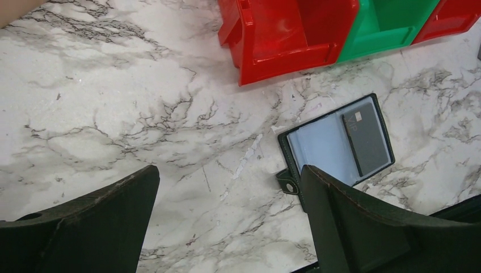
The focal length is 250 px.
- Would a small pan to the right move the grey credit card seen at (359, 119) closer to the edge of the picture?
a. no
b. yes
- a. no
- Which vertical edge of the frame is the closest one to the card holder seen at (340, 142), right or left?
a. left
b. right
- b. right
